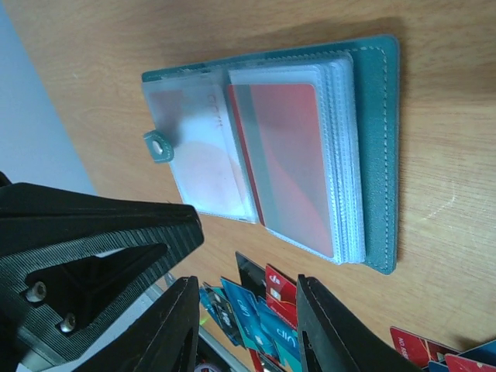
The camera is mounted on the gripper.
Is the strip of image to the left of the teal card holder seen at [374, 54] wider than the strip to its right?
Yes
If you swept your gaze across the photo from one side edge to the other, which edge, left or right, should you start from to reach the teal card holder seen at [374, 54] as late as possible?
Left
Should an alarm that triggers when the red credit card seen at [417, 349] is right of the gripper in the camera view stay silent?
No
